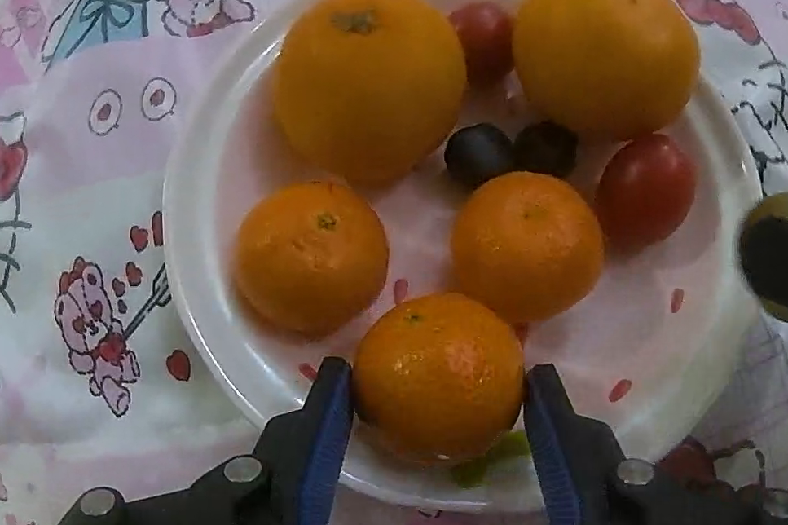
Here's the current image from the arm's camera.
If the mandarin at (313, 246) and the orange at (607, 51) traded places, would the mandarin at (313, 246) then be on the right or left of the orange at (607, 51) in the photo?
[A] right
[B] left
A
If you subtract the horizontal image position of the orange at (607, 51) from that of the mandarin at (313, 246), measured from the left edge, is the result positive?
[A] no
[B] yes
A
